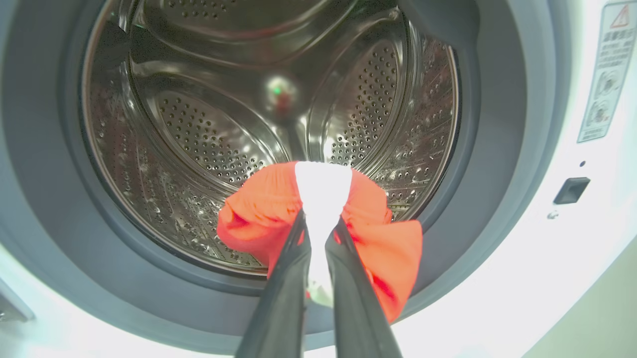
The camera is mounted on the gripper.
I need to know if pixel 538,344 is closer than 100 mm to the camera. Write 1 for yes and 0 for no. 0
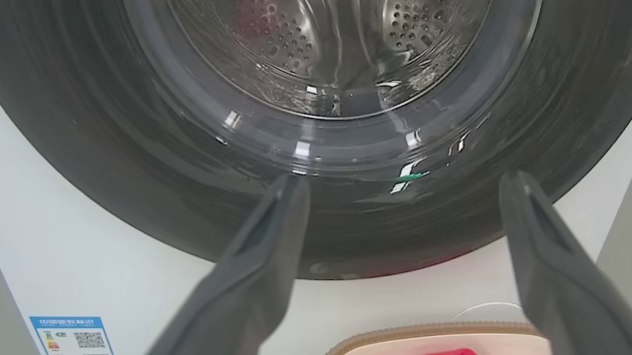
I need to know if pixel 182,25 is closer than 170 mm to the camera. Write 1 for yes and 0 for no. 0
